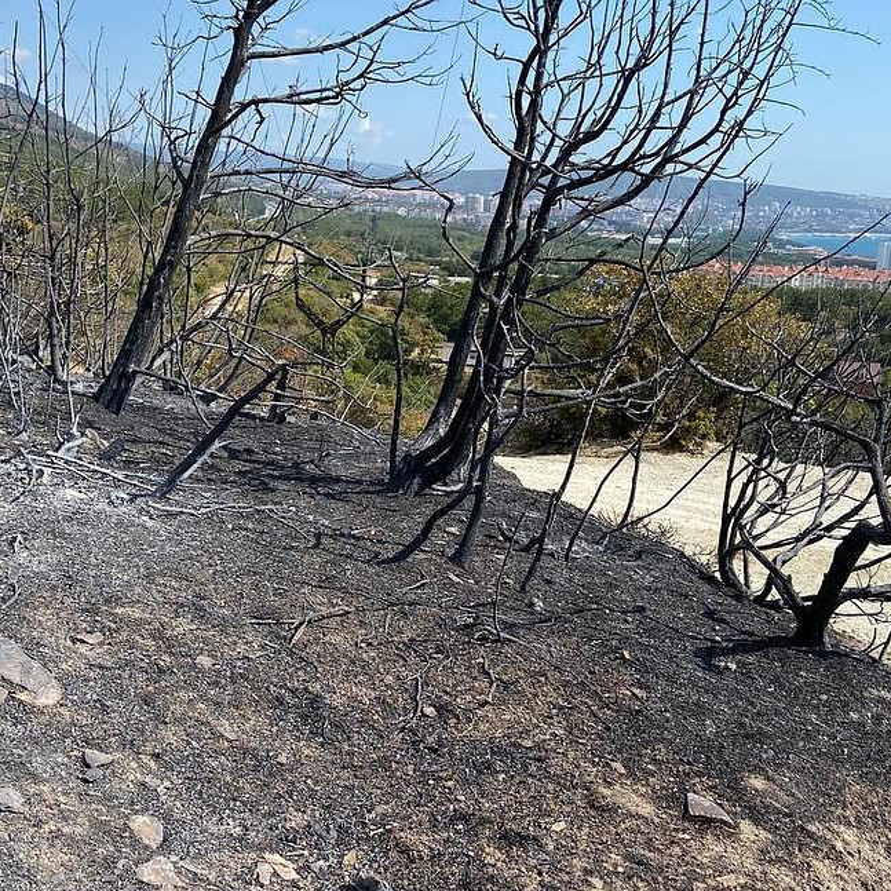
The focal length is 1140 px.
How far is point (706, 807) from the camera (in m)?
3.072
